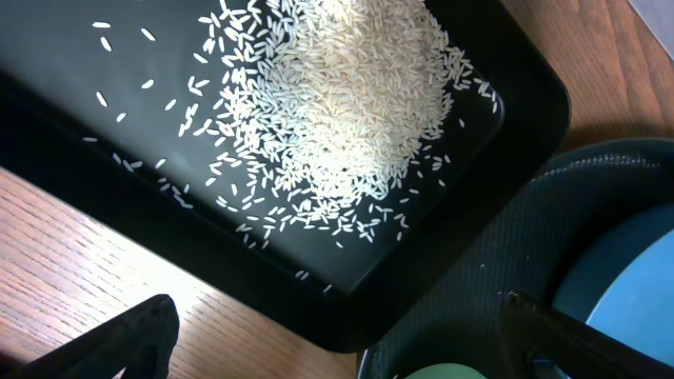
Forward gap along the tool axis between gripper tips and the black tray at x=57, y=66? around 9.6cm
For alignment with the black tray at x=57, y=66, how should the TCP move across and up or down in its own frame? left by 13.1cm; up by 5.4cm
